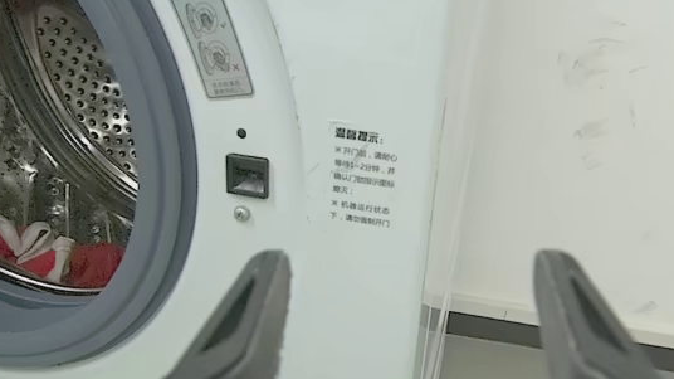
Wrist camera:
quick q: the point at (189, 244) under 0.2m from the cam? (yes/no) No.
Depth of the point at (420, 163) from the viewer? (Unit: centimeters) Its depth is about 28.4cm.
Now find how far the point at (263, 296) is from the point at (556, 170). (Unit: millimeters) 843mm
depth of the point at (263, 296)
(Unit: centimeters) Maybe 9.7cm.
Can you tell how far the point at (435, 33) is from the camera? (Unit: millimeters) 261mm or so.
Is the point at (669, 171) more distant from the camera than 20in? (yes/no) Yes.
